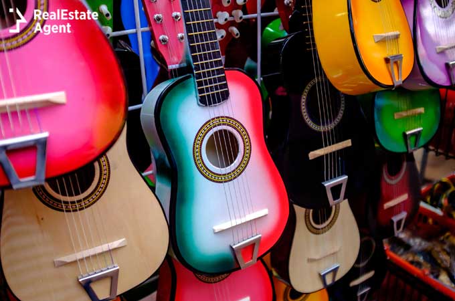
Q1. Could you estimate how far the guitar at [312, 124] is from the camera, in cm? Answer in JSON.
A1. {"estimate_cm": 77.6}

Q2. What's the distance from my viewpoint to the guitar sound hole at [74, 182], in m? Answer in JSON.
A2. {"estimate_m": 0.600}

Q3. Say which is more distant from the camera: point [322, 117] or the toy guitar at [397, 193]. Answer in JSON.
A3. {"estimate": "toy guitar at [397, 193]"}

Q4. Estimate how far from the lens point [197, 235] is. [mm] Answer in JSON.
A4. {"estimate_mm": 668}

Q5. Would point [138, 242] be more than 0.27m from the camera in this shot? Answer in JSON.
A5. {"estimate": true}

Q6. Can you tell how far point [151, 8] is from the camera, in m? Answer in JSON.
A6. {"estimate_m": 0.672}

